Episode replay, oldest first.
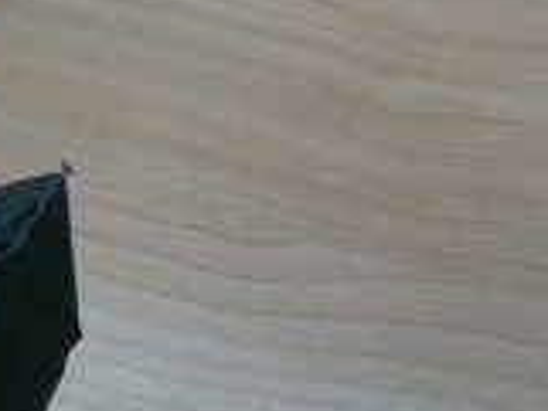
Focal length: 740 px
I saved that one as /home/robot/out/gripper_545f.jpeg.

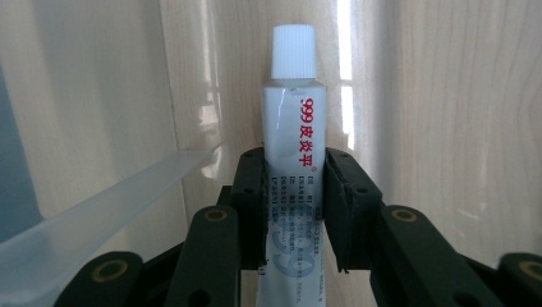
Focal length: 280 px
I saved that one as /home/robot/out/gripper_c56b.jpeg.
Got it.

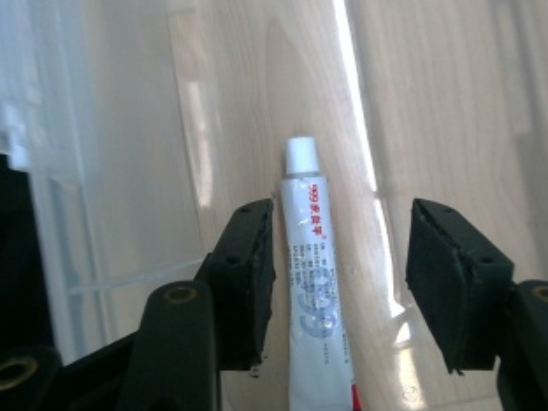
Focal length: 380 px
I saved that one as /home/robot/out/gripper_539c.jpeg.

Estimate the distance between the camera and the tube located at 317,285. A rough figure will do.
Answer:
16 centimeters
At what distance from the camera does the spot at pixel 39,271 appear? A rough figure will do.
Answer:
19 centimeters
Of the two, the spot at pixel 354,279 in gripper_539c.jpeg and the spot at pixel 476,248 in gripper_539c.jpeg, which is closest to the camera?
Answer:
the spot at pixel 476,248 in gripper_539c.jpeg
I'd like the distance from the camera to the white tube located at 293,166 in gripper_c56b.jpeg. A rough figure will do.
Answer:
8 centimeters
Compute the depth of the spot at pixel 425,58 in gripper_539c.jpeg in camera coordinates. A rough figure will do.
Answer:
18 centimeters
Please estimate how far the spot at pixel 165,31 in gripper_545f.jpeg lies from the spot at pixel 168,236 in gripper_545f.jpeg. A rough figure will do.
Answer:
7 centimeters
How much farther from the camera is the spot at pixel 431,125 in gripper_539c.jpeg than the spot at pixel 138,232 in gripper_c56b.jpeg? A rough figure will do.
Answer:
5 centimeters
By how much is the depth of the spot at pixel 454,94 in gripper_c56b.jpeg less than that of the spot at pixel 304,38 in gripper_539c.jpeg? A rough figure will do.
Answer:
7 centimeters
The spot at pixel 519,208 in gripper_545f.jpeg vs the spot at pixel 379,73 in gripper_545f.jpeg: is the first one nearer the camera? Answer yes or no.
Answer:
yes
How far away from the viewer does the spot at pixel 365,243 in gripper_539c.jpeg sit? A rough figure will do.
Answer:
18 centimeters
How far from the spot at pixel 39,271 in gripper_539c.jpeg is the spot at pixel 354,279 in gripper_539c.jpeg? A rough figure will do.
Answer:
15 centimeters
